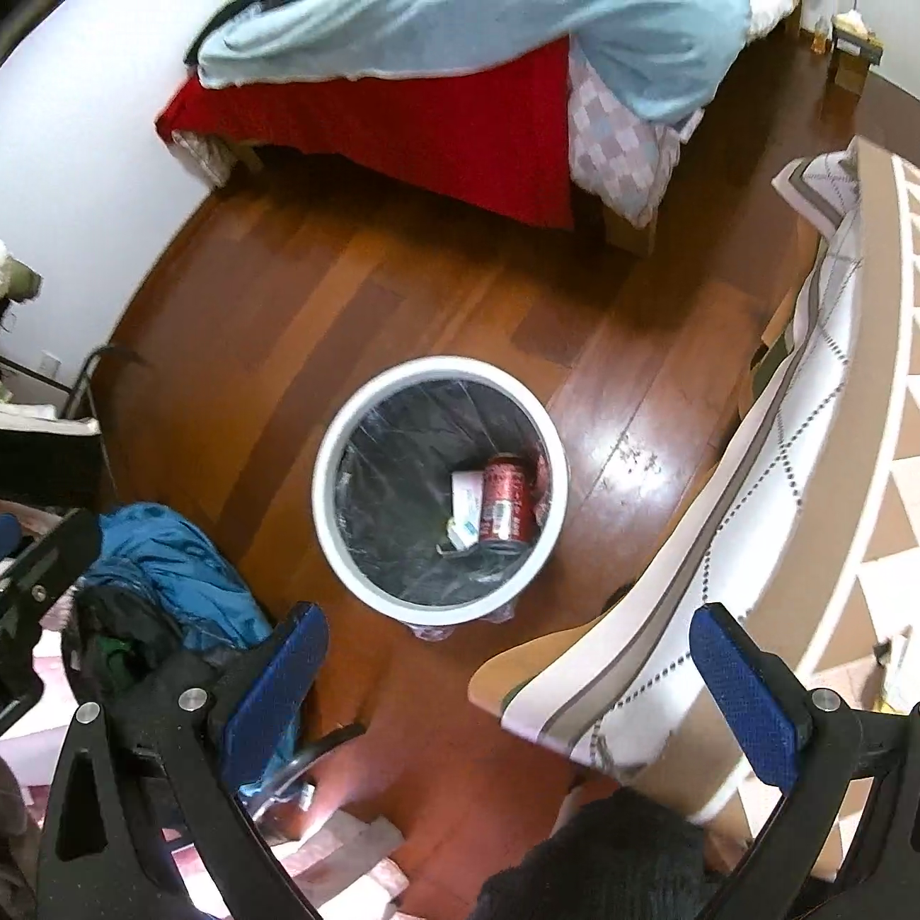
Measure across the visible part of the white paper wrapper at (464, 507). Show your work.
Real size ≈ 11.1 cm
Opposite edges: (461, 551), (468, 471)
Size in pixels = √((468 - 461)² + (551 - 471)²) = 80 px
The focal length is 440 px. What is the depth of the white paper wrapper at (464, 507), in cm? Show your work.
Distance from the camera = focal length × real size / size in pixels = 440 × 11.1 / 80 = 61.0 cm
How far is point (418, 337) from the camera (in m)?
0.753
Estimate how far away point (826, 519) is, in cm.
16.8
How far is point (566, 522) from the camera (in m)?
0.636
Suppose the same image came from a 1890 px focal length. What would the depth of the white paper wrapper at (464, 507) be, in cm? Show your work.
Distance from the camera = focal length × real size / size in pixels = 1890 × 11.1 / 80 = 262.2 cm
